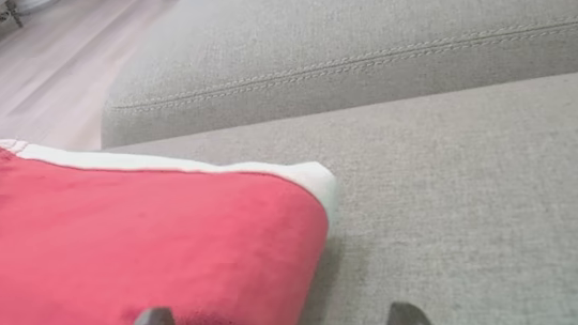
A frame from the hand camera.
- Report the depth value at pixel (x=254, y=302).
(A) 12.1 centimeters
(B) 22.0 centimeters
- (A)
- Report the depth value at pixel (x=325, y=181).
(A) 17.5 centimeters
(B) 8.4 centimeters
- (A)
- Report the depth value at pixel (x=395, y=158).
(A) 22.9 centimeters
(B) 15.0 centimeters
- (A)
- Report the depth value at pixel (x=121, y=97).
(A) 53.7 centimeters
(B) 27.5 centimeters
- (A)
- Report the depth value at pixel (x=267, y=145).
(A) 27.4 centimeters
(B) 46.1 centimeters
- (A)
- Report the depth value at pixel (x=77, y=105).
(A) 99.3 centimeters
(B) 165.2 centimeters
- (B)
